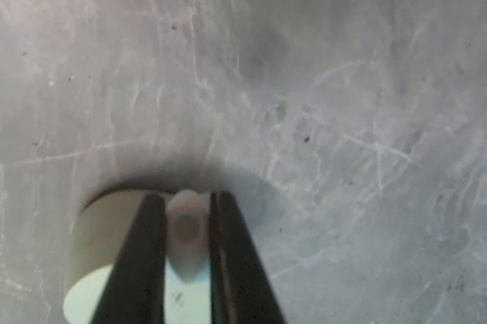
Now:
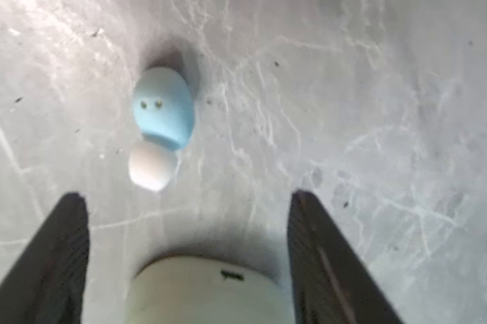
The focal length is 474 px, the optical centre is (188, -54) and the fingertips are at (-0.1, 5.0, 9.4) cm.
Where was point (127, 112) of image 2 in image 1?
[82, 35]
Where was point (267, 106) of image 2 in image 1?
[235, 34]
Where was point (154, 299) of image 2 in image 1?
[100, 234]
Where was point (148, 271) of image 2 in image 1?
[96, 205]
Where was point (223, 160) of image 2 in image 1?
[184, 91]
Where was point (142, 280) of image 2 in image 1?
[90, 213]
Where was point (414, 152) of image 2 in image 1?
[381, 88]
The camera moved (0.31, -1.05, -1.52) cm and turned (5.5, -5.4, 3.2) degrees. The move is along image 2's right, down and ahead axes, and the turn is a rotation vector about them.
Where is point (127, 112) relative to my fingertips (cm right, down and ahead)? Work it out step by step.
In image 1: (82, 35)
Lens distortion: small, but non-square pixels can throw off triangulation
Estimated depth ~ 13.6 cm
Right of the camera ~ -1.7 cm
Down from the camera ~ 4.5 cm
From the fingertips = (right, down, depth) - fingertips = (-1.7, 4.5, 13.6) - (-0.1, 5.0, 9.4) = (-1.6, -0.5, 4.2) cm
Between the fingers? no
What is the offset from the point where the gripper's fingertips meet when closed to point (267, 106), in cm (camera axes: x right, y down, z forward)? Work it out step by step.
In image 1: (235, 34)
Lens distortion: small, but non-square pixels can throw off triangulation
Estimated depth ~ 13.8 cm
Right of the camera ~ 2.3 cm
Down from the camera ~ 4.4 cm
From the fingertips = (right, down, depth) - fingertips = (2.3, 4.4, 13.8) - (-0.1, 5.0, 9.4) = (2.4, -0.6, 4.4) cm
Between the fingers? no
